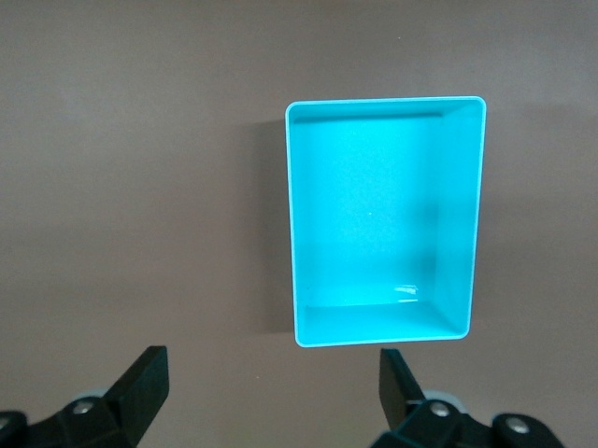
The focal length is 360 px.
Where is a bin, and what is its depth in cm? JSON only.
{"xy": [383, 218], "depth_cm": 54.9}
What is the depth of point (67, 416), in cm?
10.1
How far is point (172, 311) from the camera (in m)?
0.572
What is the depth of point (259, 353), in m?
0.593
